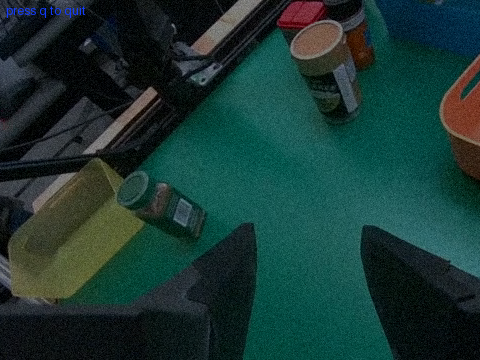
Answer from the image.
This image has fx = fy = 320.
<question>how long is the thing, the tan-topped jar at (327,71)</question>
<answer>121 mm</answer>
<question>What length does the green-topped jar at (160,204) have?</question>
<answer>111 mm</answer>
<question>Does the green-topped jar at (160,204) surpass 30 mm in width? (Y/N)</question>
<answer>Y</answer>
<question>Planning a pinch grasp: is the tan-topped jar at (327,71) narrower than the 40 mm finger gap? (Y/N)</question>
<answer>N</answer>
